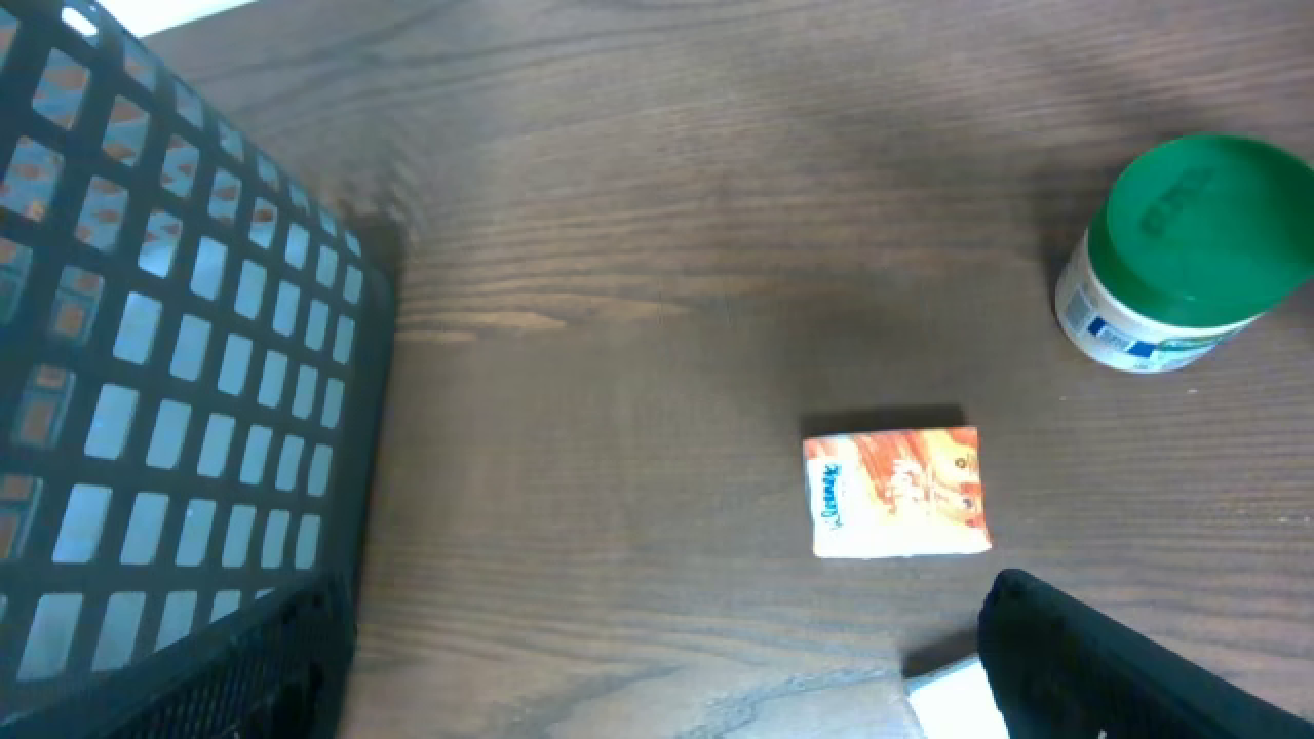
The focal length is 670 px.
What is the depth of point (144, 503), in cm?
24.7
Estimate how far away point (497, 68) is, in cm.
46.5
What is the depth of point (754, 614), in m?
0.312
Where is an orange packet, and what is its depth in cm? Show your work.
Pixel: (896, 495)
Edge pixels: (808, 500), (983, 489)
Apparent span = √((983 − 808)² + (500 − 489)²) = 175 px
Real span ≈ 7.1 cm
Distance from the camera = focal length × real span / apparent span = 670 × 7.1 / 175 = 27.2 cm
